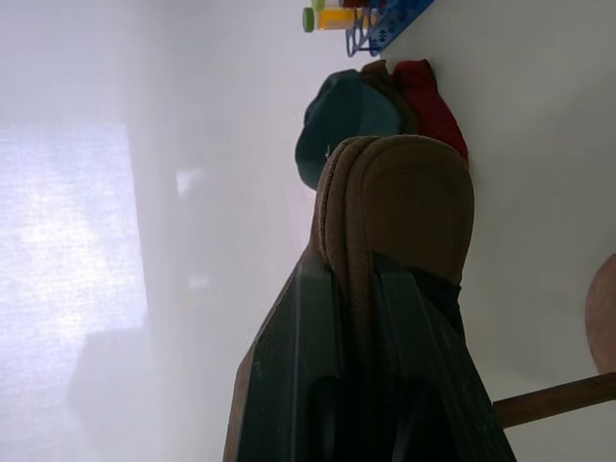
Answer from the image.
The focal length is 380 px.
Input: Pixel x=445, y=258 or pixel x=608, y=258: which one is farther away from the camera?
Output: Pixel x=608, y=258.
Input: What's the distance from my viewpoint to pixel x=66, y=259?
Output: Approx. 0.678 m.
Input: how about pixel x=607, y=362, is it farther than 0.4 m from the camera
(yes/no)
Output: No.
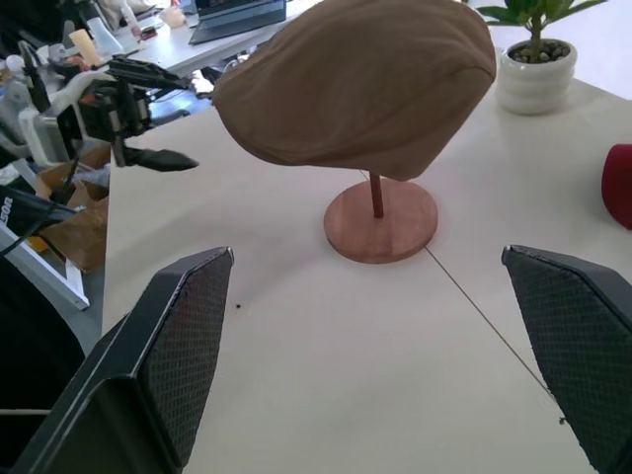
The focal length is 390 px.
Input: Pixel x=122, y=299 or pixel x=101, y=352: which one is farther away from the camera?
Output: Pixel x=122, y=299.
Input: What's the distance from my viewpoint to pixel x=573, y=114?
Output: Approx. 0.565 m.
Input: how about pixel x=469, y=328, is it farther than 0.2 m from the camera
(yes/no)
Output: Yes.
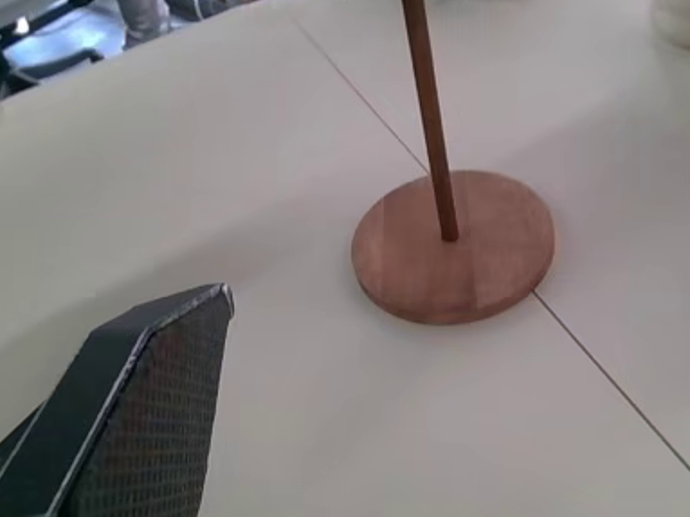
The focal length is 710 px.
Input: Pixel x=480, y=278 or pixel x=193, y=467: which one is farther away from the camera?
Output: Pixel x=480, y=278.
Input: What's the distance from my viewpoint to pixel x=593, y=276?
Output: Approx. 0.451 m.
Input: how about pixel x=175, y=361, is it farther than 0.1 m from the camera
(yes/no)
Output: No.
